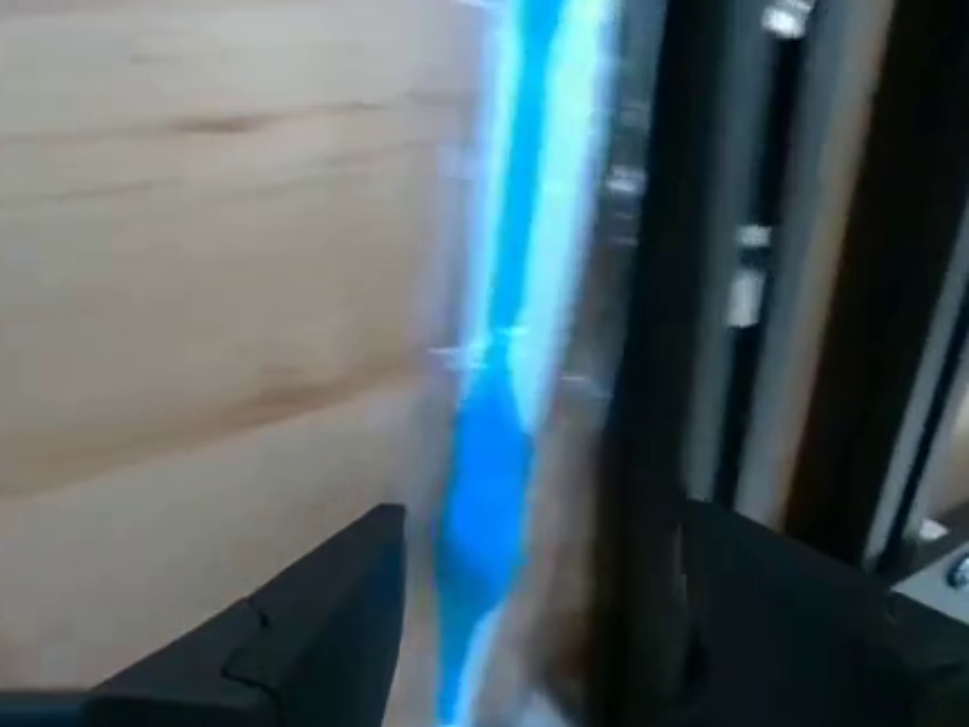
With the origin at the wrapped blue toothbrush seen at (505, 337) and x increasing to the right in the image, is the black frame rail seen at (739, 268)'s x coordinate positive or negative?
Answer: Positive.
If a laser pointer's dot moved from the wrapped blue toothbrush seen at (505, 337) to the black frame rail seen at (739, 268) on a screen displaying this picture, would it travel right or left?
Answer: Right.
